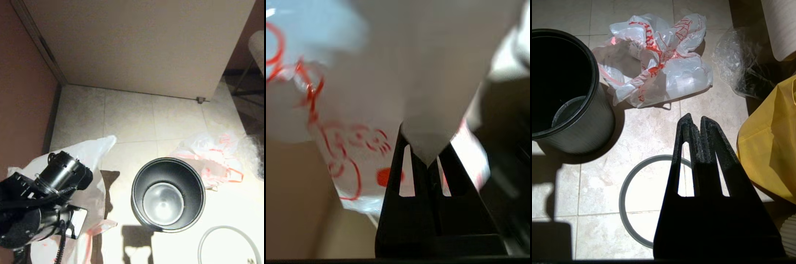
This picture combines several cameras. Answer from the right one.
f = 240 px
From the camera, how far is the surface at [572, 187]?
The depth is 69.3 cm.
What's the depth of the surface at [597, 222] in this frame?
Looks like 65.8 cm.
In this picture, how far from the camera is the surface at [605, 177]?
Its depth is about 69.5 cm.
